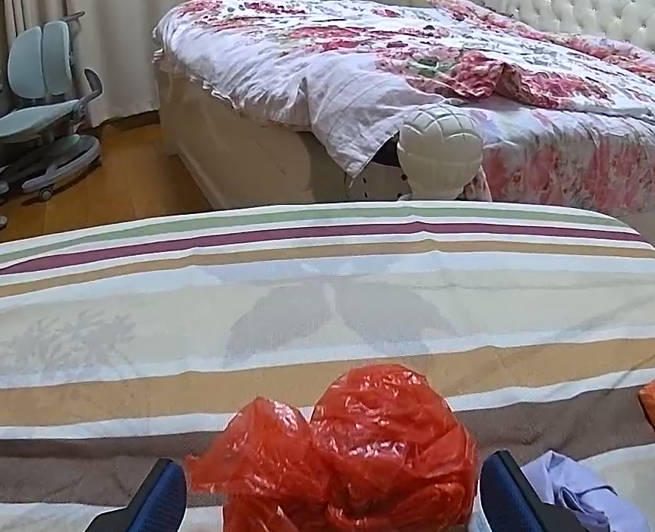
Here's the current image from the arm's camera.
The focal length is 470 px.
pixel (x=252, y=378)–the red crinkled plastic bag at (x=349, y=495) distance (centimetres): 8.0
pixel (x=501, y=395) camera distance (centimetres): 16.6
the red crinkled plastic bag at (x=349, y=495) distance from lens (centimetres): 10.3
